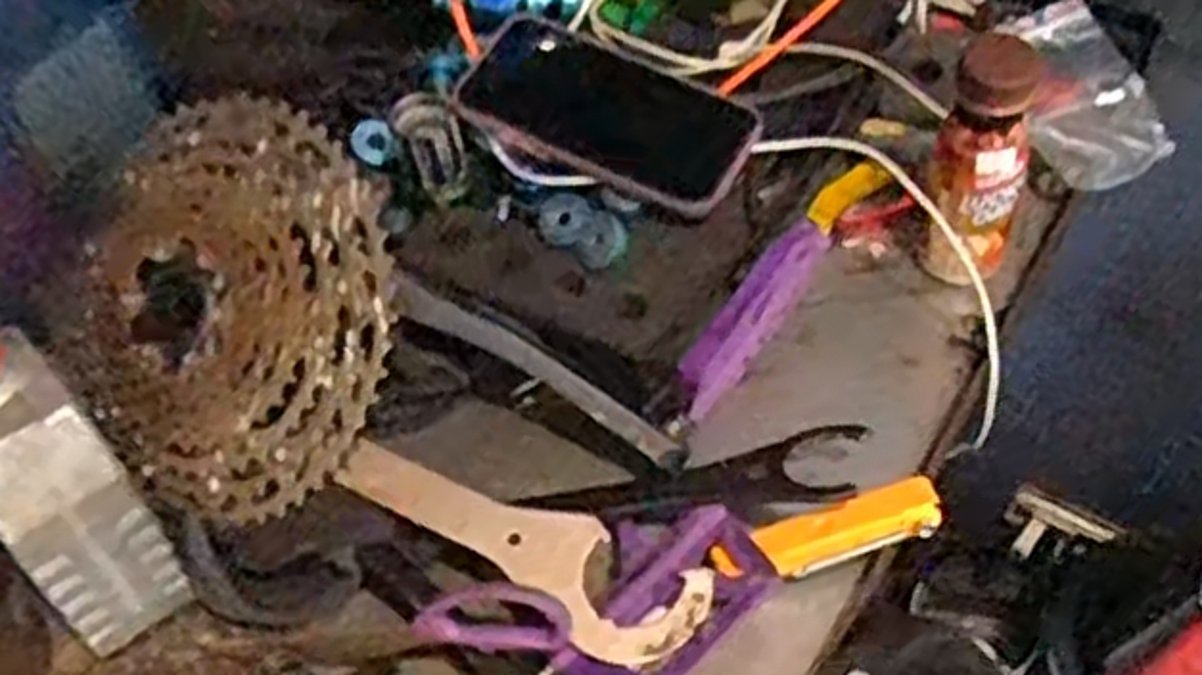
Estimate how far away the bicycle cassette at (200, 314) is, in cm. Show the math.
Edges: (227, 95), (224, 531)
Real size ≈ 20.5 cm
Apparent size = √((227 − 224)² + (531 − 95)²) = 436 px
Focal length ≈ 1310 px
Distance from the camera = focal length × real size / apparent size = 1310 × 20.5 / 436 = 61.6 cm
